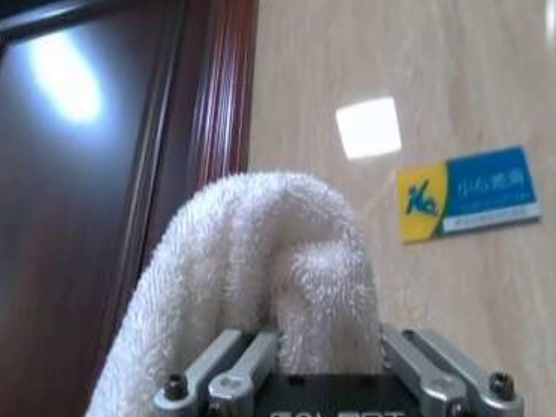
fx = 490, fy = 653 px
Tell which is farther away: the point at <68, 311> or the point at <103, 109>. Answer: point at <103, 109>
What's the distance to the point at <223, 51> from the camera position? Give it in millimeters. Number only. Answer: 600
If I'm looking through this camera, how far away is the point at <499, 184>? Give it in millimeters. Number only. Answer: 428
